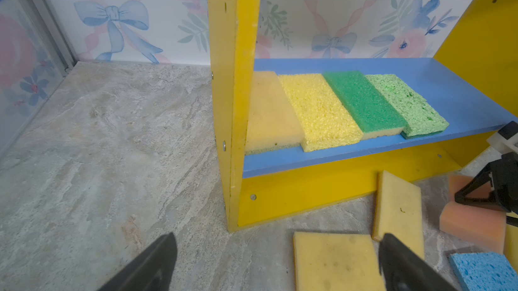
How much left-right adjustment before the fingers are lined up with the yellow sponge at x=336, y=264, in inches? Right: 3.2 in.
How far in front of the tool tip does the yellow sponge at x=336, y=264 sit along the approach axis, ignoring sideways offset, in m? ~0.109 m.
